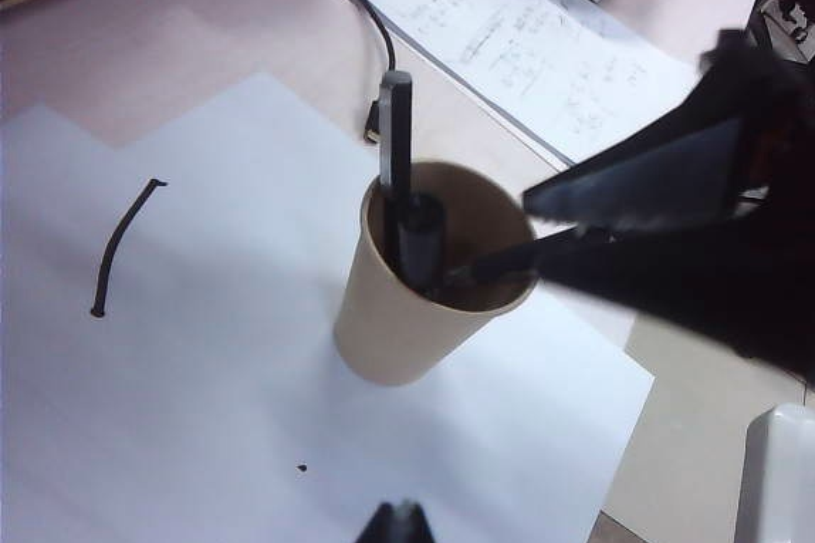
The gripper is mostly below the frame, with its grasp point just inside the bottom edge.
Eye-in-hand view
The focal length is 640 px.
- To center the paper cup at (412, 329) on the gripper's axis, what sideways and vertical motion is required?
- left: 1.3cm and down: 6.2cm
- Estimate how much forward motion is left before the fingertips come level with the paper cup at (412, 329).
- 14.1cm
